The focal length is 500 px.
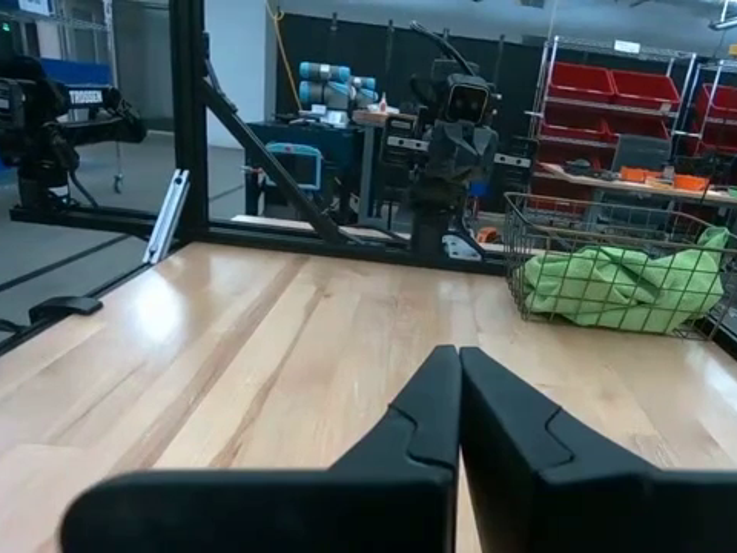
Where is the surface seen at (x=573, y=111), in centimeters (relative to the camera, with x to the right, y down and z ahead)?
(152.5, -122.8, 359.0)

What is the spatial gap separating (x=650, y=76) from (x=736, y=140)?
0.790 metres

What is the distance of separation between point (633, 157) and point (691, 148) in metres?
0.640

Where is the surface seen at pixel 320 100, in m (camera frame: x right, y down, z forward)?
(-0.242, -0.898, 2.580)

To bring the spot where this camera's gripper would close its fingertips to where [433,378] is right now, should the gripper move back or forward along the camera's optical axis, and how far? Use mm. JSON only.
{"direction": "back", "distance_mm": 22}

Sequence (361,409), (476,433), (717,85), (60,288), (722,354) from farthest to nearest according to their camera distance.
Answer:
(717,85)
(60,288)
(722,354)
(361,409)
(476,433)

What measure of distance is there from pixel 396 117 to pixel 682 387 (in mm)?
427

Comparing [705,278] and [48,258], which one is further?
[48,258]

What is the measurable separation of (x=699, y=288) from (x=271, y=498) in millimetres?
642

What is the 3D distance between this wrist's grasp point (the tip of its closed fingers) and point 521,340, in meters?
0.459

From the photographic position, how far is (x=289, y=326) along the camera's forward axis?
529mm

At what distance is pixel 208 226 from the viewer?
783mm

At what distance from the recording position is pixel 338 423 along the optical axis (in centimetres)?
38.2

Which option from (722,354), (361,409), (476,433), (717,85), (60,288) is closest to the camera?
(476,433)

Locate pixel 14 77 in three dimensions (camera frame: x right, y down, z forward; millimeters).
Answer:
(-469, -264, 700)

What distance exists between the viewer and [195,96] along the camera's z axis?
27.78 inches

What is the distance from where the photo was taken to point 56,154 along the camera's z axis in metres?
0.753

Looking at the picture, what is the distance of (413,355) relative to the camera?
48.9 centimetres

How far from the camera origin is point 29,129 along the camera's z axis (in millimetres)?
730

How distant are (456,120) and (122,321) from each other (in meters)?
0.423

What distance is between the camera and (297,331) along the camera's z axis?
0.522 m

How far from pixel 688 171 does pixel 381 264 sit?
9.990 ft

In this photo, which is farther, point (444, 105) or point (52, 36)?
point (52, 36)

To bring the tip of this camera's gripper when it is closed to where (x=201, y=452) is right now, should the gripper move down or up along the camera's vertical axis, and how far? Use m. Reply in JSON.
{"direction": "down", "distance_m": 0.099}

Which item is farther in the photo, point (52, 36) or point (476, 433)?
point (52, 36)

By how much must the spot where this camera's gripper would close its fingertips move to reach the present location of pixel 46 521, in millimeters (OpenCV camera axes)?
(-194, 114, 176)

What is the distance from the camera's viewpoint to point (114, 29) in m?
4.039
